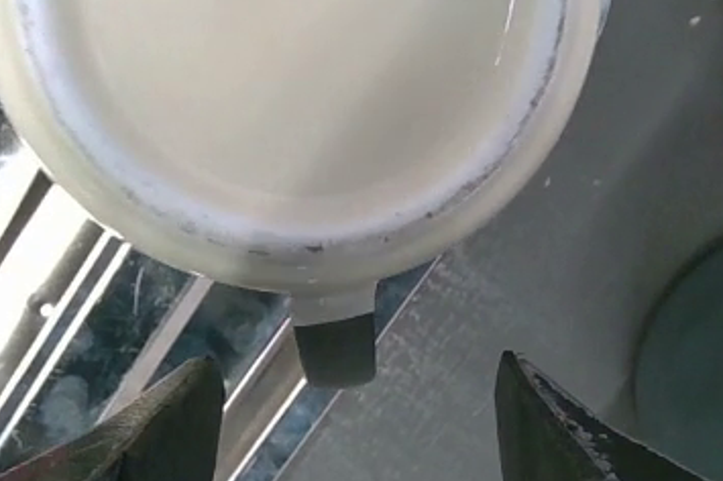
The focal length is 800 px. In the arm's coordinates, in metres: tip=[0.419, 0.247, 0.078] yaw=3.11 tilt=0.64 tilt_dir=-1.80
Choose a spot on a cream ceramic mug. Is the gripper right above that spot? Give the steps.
Cream ceramic mug: at (288, 7)
Going straight down, the gripper lands at: (358, 375)
Error right in the picture ≈ -0.014 m
Error up in the picture ≈ 0.063 m
Picture right, in the arm's axes = (cos(yaw), sin(yaw)) = (cos(3.11), sin(3.11)) = (-1.000, 0.032)
Picture up, in the arm's axes = (-sin(yaw), cos(yaw)) = (-0.032, -1.000)
Move = error right · picture right + error up · picture up = -0.014 · (-1.000, 0.032) + 0.063 · (-0.032, -1.000) = (0.012, -0.063) m
New position = tip + move = (0.419, 0.247) + (0.012, -0.063) = (0.431, 0.184) m
Distance to move = √(0.012² + (-0.063)²) = 0.064 m
Lined up (within 0.02 m)? 0.064 ≥ 0.02, so no
